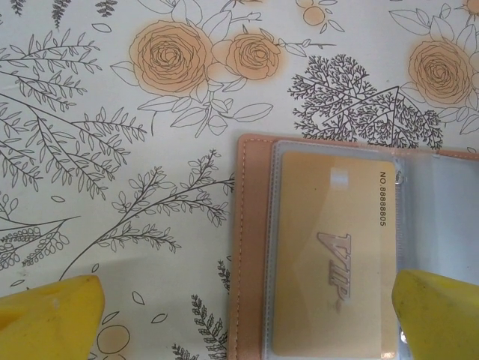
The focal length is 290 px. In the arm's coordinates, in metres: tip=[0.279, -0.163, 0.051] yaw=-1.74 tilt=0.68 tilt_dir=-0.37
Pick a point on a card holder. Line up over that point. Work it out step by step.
Card holder: pixel (436, 213)
Going straight down, the gripper lands at: (234, 275)
Error right in the picture: about 0.104 m
Error up in the picture: about 0.027 m
Picture right, in the arm's axes = (cos(yaw), sin(yaw)) = (cos(-1.74), sin(-1.74)) = (-0.168, -0.986)
Picture up, in the arm's axes = (-sin(yaw), cos(yaw)) = (0.986, -0.168)
Move = error right * picture right + error up * picture up = 0.104 * (-0.168, -0.986) + 0.027 * (0.986, -0.168) = (0.009, -0.107) m
Goal = tip + move = (0.279, -0.163) + (0.009, -0.107) = (0.288, -0.270) m
Distance to move = sqrt(0.009^2 + (-0.107)^2) = 0.107 m
Lined up before moving (within 0.02 m)? 0.107 >= 0.02, so no
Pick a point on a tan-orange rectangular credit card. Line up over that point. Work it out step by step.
Tan-orange rectangular credit card: pixel (337, 258)
Going straight down, the gripper lands at: (234, 275)
Error right in the picture: about 0.045 m
Error up in the picture: about 0.007 m
Picture right, in the arm's axes = (cos(yaw), sin(yaw)) = (cos(-1.74), sin(-1.74)) = (-0.168, -0.986)
Picture up, in the arm's axes = (-sin(yaw), cos(yaw)) = (0.986, -0.168)
Move = error right * picture right + error up * picture up = 0.045 * (-0.168, -0.986) + 0.007 * (0.986, -0.168) = (-0.001, -0.046) m
Goal = tip + move = (0.279, -0.163) + (-0.001, -0.046) = (0.278, -0.209) m
Distance to move = sqrt((-0.001)^2 + (-0.046)^2) = 0.046 m
Lined up before moving (within 0.02 m)? 0.046 >= 0.02, so no
